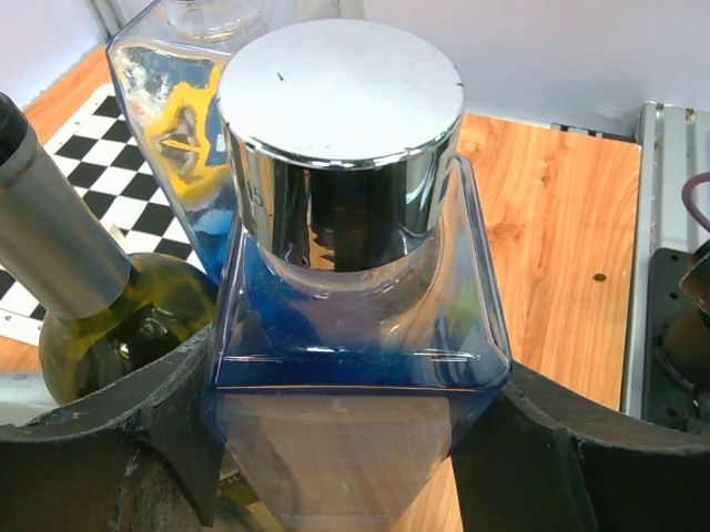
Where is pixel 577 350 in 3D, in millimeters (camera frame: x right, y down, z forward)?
(171, 65, 370)

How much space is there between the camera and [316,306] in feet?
0.302

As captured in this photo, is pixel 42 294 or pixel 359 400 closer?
pixel 359 400

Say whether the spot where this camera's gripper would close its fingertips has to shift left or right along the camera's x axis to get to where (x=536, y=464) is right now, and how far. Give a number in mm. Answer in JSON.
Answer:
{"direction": "right", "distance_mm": 34}

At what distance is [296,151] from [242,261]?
0.127 feet

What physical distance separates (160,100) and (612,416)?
0.143 m

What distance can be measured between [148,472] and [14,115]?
8.6cm

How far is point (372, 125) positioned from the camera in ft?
0.226

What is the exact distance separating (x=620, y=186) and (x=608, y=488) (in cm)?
47.6

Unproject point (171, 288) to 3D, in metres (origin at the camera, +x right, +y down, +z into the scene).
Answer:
(-0.065, 0.008, 0.167)

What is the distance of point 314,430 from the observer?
9.8 centimetres

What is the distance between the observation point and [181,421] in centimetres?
8.9

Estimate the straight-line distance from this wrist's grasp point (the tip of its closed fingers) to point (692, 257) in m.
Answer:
0.246

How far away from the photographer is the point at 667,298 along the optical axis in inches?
15.10

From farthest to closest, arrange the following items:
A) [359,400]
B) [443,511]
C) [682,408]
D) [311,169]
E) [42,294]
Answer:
[682,408] > [443,511] > [42,294] > [359,400] > [311,169]

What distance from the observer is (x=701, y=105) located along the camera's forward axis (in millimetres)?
519

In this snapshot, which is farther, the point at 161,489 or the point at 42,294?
the point at 42,294

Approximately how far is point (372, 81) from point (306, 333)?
0.149ft

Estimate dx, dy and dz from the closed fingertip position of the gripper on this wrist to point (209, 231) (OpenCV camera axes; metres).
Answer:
(-0.054, -0.033, 0.040)

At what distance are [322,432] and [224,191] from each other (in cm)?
10.2

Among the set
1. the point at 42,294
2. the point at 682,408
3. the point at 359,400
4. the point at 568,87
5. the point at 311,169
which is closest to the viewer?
the point at 311,169

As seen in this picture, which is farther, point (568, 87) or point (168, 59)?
point (568, 87)

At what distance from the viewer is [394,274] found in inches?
3.60

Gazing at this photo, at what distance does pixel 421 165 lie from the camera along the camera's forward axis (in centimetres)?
7.0

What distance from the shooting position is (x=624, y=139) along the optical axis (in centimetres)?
53.1

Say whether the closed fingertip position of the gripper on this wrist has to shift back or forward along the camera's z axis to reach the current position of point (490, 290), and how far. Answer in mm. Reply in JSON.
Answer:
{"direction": "back", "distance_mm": 53}

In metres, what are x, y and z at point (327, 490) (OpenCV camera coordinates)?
(-0.008, 0.064, 0.135)
